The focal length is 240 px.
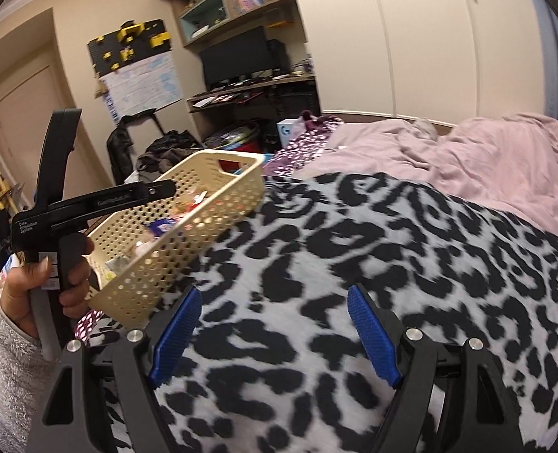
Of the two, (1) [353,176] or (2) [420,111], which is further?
(2) [420,111]

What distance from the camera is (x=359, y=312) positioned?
3.91 inches

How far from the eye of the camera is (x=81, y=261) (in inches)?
6.02

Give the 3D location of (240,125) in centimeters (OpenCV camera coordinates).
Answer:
(-34.5, -91.5, 196.9)

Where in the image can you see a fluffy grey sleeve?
[8,354]

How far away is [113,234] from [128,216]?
4.3 centimetres

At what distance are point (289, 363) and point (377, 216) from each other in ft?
0.579

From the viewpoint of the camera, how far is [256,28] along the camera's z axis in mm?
1238

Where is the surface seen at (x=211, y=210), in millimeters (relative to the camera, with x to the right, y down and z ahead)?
(-77, -18, 259)

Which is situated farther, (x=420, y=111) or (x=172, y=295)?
(x=420, y=111)

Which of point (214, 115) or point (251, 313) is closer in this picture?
point (251, 313)

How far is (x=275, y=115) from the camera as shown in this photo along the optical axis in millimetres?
2023

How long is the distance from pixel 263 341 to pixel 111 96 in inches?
88.37

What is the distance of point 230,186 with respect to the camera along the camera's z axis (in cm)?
26.0

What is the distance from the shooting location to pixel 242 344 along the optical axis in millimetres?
166

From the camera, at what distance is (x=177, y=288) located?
0.223 meters

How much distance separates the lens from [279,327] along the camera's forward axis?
6.77 inches

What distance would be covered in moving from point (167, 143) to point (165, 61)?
112.4 centimetres
